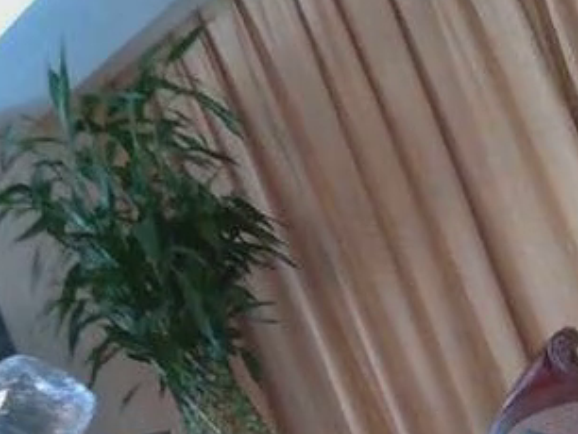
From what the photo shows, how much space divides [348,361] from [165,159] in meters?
0.988

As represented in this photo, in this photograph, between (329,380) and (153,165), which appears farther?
(329,380)

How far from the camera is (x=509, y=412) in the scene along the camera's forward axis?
5.651 feet

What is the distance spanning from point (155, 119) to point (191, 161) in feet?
0.550

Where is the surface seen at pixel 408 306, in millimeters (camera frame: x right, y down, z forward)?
(408, 307, 2485)

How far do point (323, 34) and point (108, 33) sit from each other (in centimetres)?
74.0

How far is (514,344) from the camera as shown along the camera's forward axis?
7.445 ft

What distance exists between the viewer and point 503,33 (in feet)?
7.164

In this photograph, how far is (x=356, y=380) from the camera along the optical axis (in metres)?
2.632

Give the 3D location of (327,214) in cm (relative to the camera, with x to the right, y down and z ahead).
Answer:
(13.9, -0.6, 262.5)

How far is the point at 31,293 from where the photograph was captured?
2.816m

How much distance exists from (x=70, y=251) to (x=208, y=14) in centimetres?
107.8

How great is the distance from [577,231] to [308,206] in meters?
0.941

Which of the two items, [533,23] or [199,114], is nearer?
[533,23]

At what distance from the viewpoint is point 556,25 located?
209.9 centimetres

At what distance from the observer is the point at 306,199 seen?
2664mm

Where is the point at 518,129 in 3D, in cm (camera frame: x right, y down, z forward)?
(68.3, -25.8, 220.2)

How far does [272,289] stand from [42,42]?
45.72 inches

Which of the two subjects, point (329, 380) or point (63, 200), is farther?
point (329, 380)

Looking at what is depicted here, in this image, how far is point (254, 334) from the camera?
285.7 centimetres

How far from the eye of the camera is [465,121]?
7.535 ft
